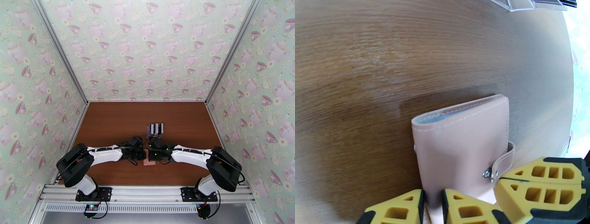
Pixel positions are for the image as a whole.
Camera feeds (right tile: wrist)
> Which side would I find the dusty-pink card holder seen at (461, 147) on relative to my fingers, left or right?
right
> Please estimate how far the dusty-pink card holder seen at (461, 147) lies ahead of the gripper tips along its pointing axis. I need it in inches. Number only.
0.3
